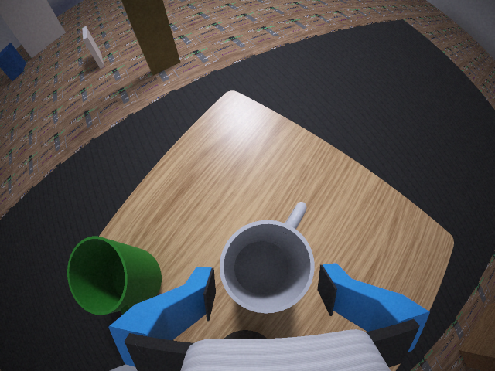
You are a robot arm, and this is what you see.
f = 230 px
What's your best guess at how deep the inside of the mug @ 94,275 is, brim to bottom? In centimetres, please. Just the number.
8.5

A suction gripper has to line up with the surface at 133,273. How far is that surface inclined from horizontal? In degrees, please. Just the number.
90

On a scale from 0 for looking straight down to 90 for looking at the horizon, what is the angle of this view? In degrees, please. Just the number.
21

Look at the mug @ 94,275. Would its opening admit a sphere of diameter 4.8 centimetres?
yes

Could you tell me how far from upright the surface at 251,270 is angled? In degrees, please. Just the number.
90

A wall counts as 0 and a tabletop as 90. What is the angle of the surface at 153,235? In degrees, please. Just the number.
90

